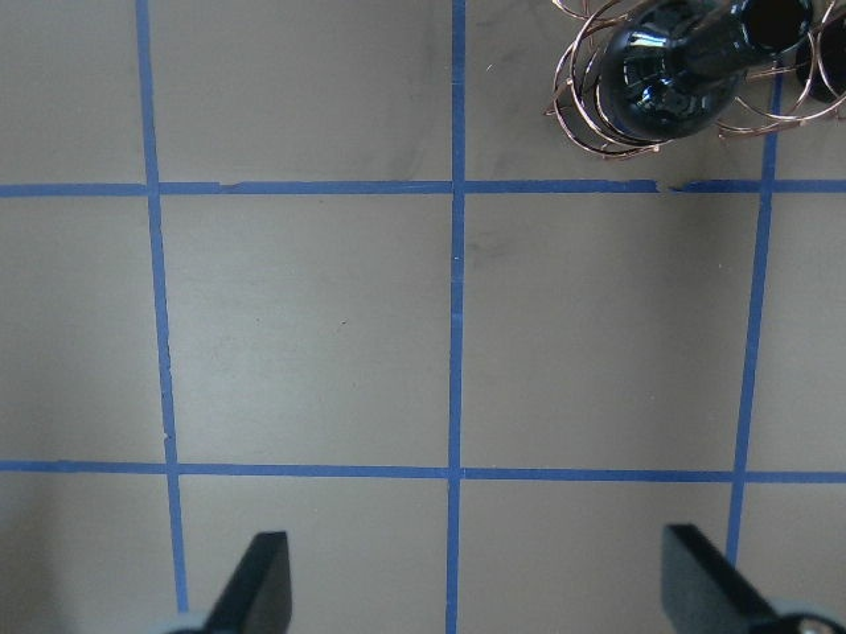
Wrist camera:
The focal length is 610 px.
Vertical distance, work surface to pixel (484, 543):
0cm
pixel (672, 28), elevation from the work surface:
18cm
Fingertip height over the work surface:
34cm
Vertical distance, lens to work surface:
49cm
